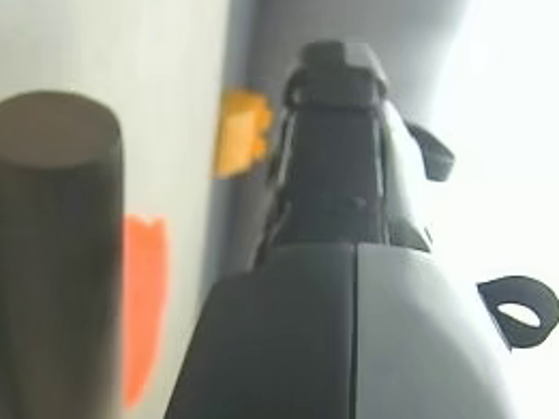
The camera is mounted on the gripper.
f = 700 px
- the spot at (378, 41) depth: 370mm
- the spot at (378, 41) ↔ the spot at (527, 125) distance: 96mm
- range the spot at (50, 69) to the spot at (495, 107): 291mm
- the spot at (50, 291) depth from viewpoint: 121mm
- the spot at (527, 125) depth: 394mm
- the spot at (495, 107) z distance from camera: 391mm
